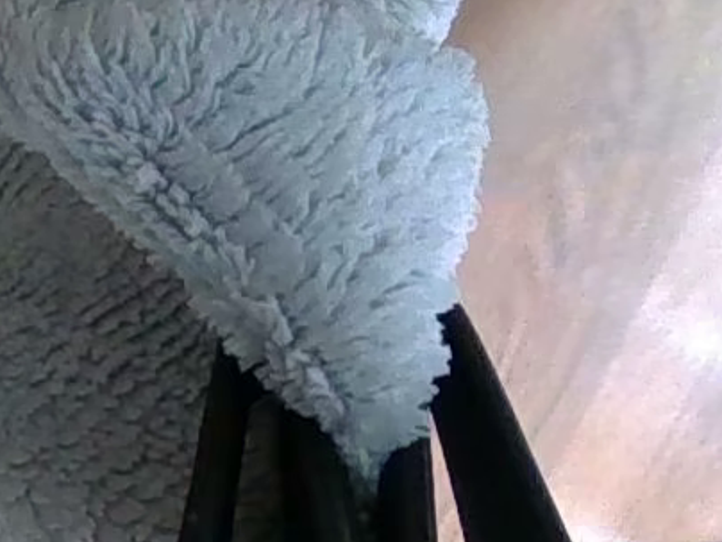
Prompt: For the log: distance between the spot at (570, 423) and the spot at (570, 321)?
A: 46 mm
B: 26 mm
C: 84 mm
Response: C

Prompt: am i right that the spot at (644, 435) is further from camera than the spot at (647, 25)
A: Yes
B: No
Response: A

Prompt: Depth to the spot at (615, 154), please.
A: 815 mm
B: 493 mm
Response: B

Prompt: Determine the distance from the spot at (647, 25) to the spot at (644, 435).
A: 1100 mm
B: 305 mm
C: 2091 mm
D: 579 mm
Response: B

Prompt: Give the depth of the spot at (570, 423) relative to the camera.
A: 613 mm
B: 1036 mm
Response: A

